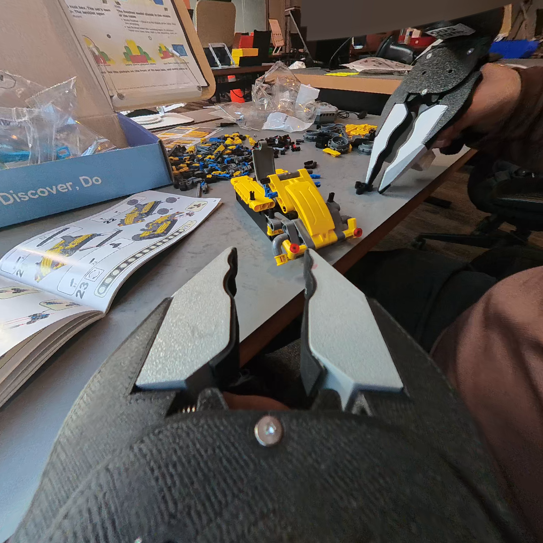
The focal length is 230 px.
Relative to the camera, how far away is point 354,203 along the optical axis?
287 millimetres

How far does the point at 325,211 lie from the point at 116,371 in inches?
6.99

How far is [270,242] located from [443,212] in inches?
70.33

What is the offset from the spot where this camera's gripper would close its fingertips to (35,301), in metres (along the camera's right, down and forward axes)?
(-0.159, 0.035, 0.001)

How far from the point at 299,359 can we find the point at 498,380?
724mm

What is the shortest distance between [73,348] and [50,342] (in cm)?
1.5

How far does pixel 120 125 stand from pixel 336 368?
0.56 meters

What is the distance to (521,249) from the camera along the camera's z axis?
608 millimetres

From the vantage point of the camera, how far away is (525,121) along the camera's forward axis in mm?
269

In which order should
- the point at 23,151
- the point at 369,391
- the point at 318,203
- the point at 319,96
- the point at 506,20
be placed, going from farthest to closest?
the point at 506,20
the point at 319,96
the point at 23,151
the point at 318,203
the point at 369,391

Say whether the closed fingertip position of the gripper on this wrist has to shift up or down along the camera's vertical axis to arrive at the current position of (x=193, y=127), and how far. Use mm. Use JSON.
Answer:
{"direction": "up", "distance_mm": 355}

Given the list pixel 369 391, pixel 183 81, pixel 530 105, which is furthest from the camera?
pixel 183 81

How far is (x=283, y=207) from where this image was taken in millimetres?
202

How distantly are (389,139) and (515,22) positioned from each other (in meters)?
4.67

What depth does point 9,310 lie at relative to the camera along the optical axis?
0.14 m

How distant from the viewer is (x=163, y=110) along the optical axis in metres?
0.66

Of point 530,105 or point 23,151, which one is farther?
point 530,105

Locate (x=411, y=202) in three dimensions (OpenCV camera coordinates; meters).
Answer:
(0.183, -0.090, 0.299)

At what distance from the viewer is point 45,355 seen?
13.6 centimetres

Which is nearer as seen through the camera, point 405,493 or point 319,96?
point 405,493

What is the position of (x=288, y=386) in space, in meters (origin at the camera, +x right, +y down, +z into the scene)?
(0.027, 0.180, 0.356)

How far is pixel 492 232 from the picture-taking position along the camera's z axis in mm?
1037

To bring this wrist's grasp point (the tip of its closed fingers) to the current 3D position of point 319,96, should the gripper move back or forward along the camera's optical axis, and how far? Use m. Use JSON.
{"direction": "forward", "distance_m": 0.612}

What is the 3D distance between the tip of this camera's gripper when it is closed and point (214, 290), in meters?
0.07

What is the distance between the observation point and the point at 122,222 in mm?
253

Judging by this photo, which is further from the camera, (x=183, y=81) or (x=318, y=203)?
(x=183, y=81)

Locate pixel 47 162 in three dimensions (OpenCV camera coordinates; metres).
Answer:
(-0.237, -0.115, 0.241)
